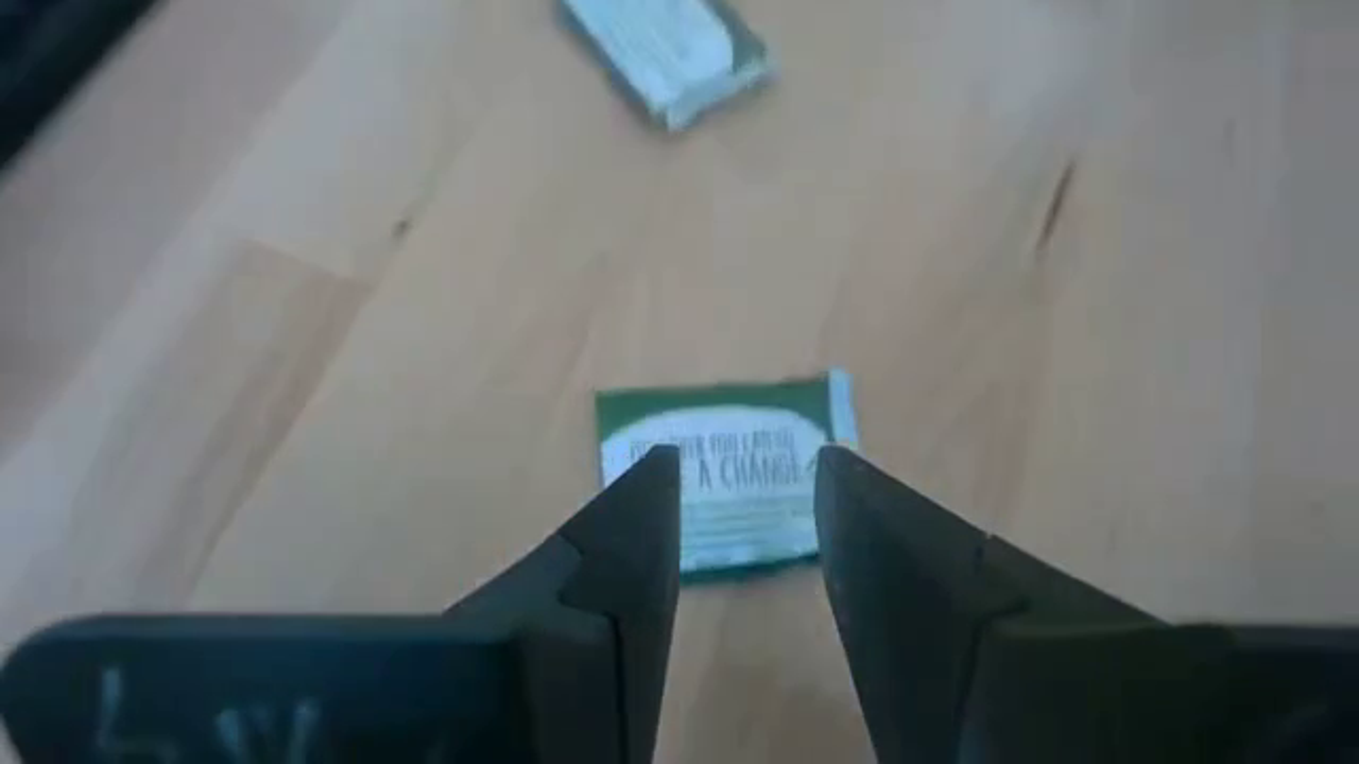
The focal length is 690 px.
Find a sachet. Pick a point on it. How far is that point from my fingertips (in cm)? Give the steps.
Where the fingertips would meet: at (747, 499), depth ≈ 10.9 cm
Sachet: at (723, 478), depth ≈ 13.4 cm
Forward = object depth − fingertip depth = 13.4 − 10.9 = 2.5 cm
Right of the fingertips ≈ -0.2 cm
Down from the fingertips ≈ 0.0 cm
Distance = √(forward² + right² + down²) = √(2.5² + (-0.2)² + 0.0²) = 2.5 cm
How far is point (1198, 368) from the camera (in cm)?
15.1
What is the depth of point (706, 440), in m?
0.137
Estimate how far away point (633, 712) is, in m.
0.077
